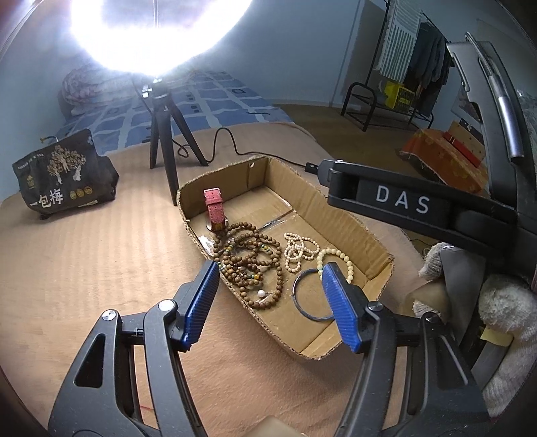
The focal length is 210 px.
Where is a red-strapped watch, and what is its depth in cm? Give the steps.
Position in the image: (213, 198)
Edge pixels: (211, 189), (219, 231)
Size in the image = √((219 − 211)² + (231 − 189)²) = 43 px
Physical size ≈ 5.6 cm
Depth = focal length × physical size / size in the image = 210 × 5.6 / 43 = 27.3 cm
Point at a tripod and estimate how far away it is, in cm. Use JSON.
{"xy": [164, 108], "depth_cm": 25.8}
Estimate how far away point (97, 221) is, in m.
0.267
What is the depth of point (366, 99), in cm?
152.8
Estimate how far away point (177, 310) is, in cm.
7.3
